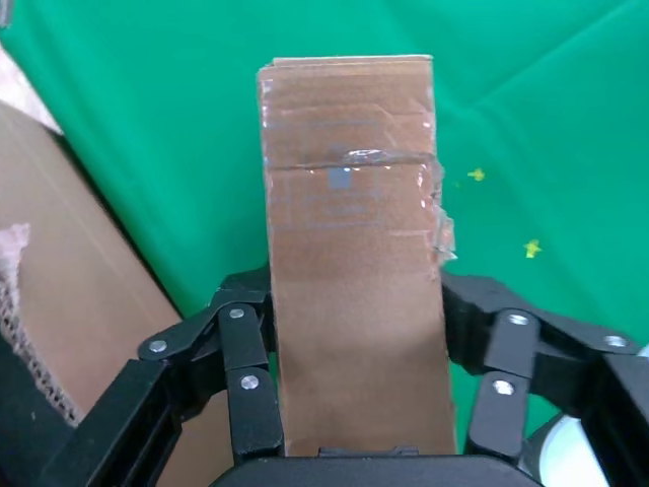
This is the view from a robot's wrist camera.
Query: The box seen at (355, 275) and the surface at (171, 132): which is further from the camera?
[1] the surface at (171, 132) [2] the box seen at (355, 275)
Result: 1
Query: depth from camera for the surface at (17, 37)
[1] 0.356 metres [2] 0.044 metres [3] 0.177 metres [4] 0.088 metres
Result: 1
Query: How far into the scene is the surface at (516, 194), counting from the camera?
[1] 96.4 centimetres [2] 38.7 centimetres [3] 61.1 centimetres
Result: 2
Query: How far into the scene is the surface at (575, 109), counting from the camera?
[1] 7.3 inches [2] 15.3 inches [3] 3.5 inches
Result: 2
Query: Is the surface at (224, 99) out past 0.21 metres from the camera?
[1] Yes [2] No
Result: 1
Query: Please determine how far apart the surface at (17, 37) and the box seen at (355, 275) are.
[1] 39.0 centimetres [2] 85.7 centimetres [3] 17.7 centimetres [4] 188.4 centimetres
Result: 1
